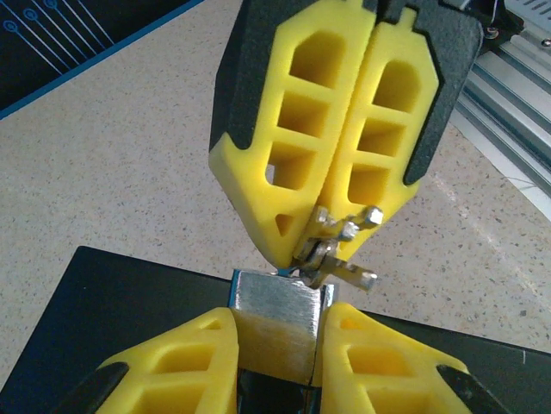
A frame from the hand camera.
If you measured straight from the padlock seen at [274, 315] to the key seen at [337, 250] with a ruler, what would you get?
1.0 in
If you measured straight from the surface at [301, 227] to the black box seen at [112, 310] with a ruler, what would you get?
3.8 in
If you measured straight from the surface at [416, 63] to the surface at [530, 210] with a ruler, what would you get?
10.4 in
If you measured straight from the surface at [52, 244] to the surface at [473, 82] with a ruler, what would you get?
20.2 in
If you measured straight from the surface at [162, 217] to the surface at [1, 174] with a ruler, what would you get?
12.8 in
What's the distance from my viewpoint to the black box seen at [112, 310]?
5.3 in
